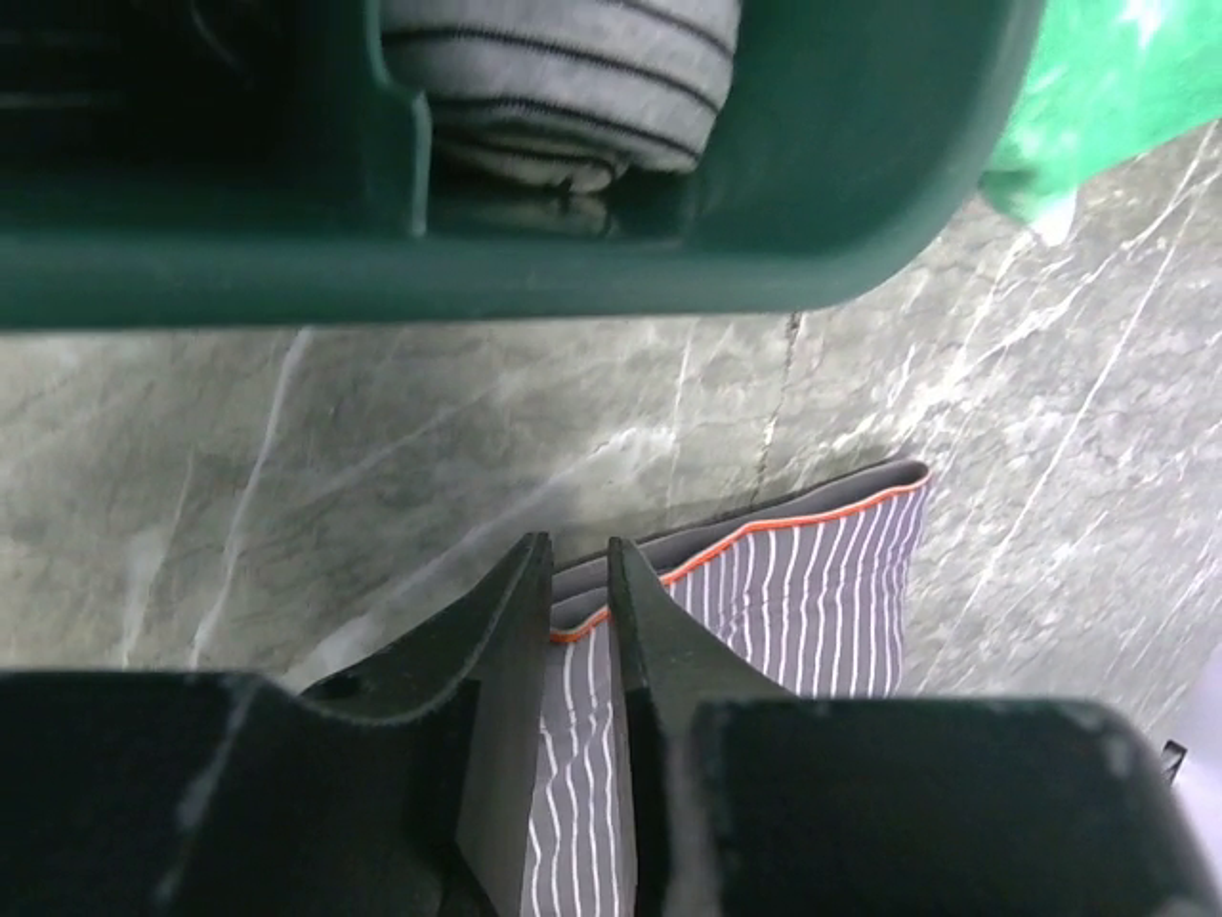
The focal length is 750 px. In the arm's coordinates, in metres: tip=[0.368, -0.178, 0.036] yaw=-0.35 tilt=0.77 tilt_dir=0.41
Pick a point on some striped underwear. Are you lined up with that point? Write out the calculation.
Striped underwear: at (799, 581)
Spot straight below the gripper: (520, 507)
Gap right in the picture: about 0.087 m
Gap up in the picture: about -0.044 m
Picture right, in the arm's axes = (cos(yaw), sin(yaw)) = (cos(-0.35), sin(-0.35)) = (0.939, -0.343)
Picture up, in the arm's axes = (-sin(yaw), cos(yaw)) = (0.343, 0.939)
Move = gap right * picture right + gap up * picture up = 0.087 * (0.939, -0.343) + (-0.044) * (0.343, 0.939) = (0.067, -0.071) m
New position = tip + move = (0.368, -0.178) + (0.067, -0.071) = (0.435, -0.249) m
Distance to move = sqrt(0.067^2 + (-0.071)^2) = 0.098 m
Lined up (within 0.02 m)? 0.098 >= 0.02, so no
